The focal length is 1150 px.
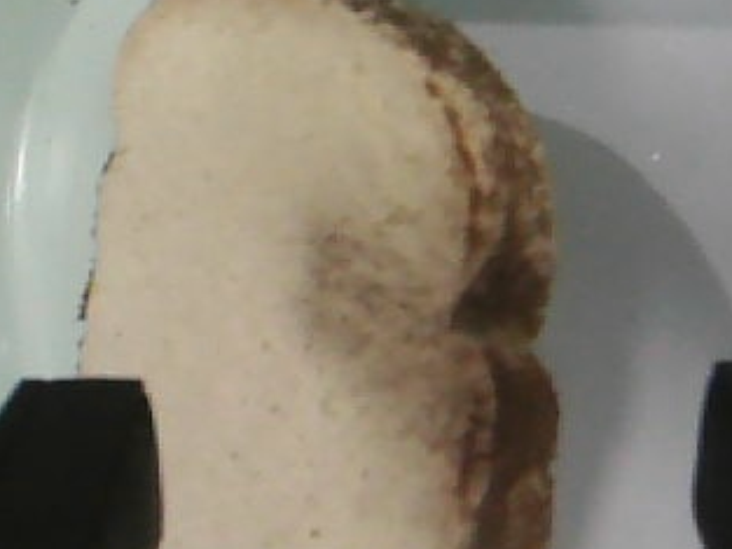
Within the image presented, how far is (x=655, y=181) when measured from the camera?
0.542ft

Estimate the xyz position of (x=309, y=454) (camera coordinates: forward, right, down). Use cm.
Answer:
(16.6, -0.8, 2.5)

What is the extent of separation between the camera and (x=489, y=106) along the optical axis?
143 mm

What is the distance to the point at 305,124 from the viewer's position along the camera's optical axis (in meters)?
0.162

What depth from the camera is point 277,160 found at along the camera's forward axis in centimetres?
16.8

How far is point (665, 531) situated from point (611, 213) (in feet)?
0.150

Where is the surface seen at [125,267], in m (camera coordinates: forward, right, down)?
(0.202, -0.042, -0.001)

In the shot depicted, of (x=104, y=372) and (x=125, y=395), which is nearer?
(x=125, y=395)

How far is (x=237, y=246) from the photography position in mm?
177

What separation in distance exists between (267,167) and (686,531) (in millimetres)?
79

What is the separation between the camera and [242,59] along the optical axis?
172mm

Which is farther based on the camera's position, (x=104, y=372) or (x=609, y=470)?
(x=104, y=372)

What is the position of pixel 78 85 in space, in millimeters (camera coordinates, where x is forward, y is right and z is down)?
(293, -73, -48)

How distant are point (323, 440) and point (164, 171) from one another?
0.181ft

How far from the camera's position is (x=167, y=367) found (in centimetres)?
19.3

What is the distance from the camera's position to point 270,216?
0.559ft

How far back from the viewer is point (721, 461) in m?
0.114

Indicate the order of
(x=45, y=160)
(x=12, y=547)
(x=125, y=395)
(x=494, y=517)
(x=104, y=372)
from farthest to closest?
1. (x=45, y=160)
2. (x=104, y=372)
3. (x=494, y=517)
4. (x=125, y=395)
5. (x=12, y=547)

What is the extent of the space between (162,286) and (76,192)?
115 mm

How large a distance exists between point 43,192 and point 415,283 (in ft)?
0.623

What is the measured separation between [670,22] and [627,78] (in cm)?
1.1

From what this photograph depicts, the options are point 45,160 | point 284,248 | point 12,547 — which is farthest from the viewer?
point 45,160

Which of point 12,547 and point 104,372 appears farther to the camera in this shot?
point 104,372
